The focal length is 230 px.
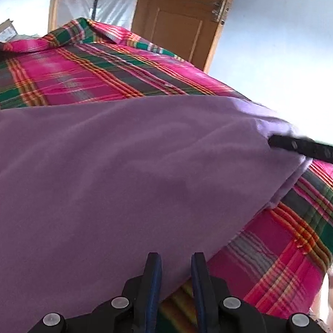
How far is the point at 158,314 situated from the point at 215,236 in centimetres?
6.7

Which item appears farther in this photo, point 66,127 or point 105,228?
point 66,127

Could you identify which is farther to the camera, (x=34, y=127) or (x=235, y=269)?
(x=34, y=127)

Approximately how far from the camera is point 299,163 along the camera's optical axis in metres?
0.249

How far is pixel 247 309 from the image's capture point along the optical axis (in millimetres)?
64

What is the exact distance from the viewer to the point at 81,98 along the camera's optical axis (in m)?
0.279

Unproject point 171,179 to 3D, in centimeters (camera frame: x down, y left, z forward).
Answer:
(1.0, -0.4, 16.9)

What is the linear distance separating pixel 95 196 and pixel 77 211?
0.017m

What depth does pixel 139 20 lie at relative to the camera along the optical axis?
1.673 metres

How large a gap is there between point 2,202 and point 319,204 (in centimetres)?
30.3

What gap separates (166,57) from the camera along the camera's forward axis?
1.778 ft

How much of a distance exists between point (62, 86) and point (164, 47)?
57.25 inches

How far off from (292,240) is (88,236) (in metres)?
0.164

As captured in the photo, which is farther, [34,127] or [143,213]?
[34,127]

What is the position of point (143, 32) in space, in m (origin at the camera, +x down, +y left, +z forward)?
(-1.154, 0.201, 1.677)

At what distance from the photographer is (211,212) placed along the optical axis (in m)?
0.160

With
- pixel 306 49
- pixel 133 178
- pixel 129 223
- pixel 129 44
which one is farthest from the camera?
pixel 306 49

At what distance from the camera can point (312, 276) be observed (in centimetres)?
14.1

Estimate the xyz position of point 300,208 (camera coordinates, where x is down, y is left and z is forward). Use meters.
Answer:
(0.039, -0.139, 0.200)

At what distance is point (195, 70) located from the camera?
49.0 cm

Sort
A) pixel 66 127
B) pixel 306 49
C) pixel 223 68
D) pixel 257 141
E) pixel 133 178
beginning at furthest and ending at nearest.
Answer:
pixel 223 68
pixel 306 49
pixel 257 141
pixel 66 127
pixel 133 178

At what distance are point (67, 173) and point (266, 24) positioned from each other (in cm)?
149.8

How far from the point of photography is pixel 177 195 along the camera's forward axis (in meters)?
0.162
